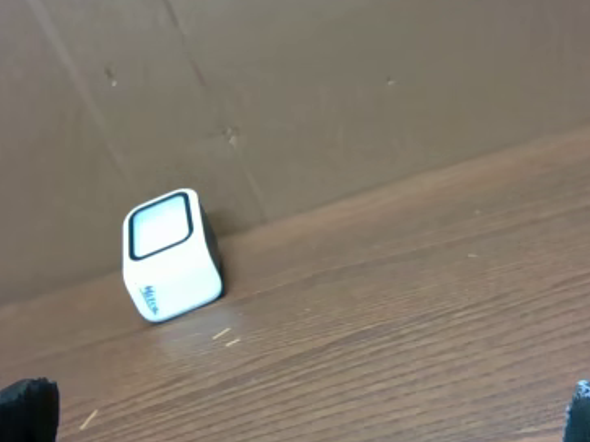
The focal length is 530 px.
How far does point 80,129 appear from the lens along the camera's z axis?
0.641 metres

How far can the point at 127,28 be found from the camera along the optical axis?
58.0cm

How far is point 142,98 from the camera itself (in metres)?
0.616

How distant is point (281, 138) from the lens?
620 mm

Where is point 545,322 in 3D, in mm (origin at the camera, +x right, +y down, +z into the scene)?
(167, 68, 346)

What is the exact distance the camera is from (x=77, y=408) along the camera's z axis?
1.527ft

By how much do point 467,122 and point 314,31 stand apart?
7.76 inches

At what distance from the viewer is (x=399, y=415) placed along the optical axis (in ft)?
1.071

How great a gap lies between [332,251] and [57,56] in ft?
1.258

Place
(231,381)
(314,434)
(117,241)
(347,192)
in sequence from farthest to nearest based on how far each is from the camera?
(117,241), (347,192), (231,381), (314,434)

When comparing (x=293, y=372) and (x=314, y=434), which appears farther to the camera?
(x=293, y=372)

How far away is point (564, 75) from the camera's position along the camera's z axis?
55.2 cm

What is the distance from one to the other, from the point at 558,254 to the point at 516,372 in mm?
125

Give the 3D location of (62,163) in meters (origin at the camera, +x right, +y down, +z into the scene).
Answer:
(-0.291, -0.072, 0.665)

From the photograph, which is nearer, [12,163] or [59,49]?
[59,49]

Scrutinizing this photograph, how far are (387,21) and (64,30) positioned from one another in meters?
0.356

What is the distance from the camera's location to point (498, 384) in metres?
0.317

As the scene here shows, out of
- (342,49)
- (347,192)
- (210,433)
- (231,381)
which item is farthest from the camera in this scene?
(347,192)

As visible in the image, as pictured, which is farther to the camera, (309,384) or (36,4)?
(36,4)

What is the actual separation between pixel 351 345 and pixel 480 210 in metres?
0.198

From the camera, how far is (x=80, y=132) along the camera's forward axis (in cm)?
64.4

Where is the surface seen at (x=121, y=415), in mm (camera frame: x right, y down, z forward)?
(-142, 160, 435)

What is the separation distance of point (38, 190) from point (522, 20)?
0.610 metres
